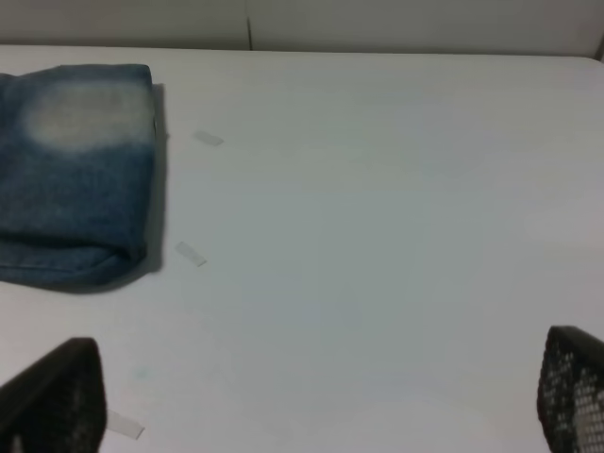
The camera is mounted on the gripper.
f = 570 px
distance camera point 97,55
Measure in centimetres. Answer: About 66.7 cm from the camera.
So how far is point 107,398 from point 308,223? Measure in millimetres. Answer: ~396 mm
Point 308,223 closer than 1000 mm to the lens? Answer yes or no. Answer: yes
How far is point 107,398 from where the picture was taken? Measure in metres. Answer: Approximately 0.101 m.
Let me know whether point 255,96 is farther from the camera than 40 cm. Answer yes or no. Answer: yes
